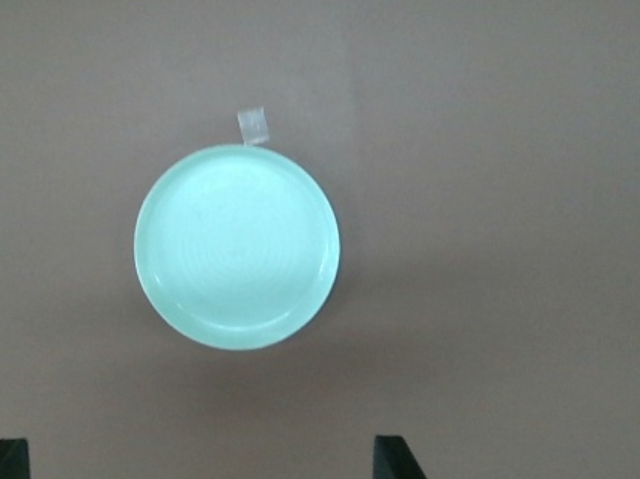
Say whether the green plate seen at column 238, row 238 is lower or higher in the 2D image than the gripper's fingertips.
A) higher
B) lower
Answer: A) higher
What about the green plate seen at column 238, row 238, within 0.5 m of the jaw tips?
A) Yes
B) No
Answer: A) Yes
